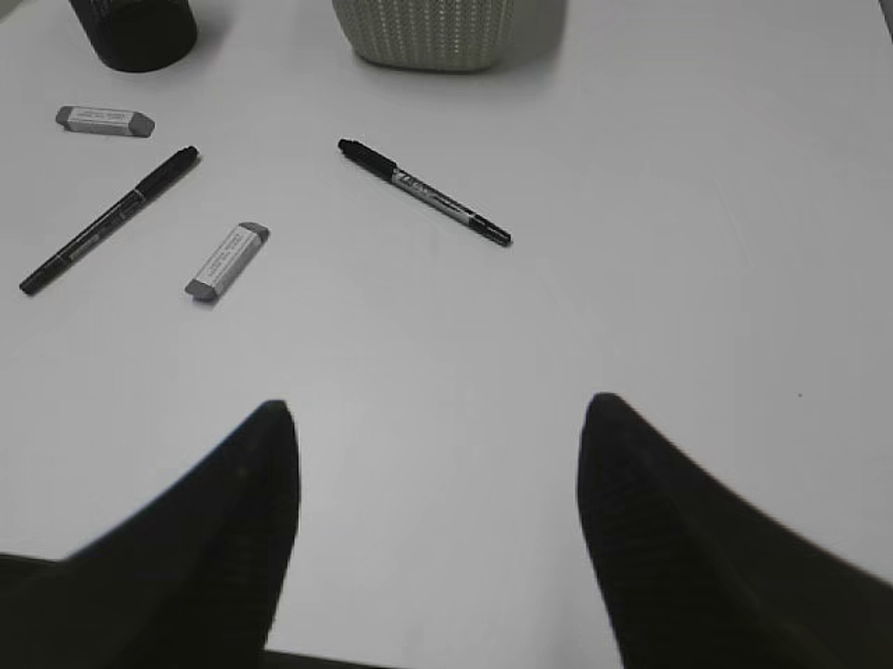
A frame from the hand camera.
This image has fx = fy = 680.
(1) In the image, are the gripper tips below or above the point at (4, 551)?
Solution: above
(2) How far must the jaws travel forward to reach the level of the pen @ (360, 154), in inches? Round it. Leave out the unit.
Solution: 14
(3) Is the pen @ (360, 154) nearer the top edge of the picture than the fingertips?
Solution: yes
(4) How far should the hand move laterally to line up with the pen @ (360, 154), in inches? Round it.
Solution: left by 2
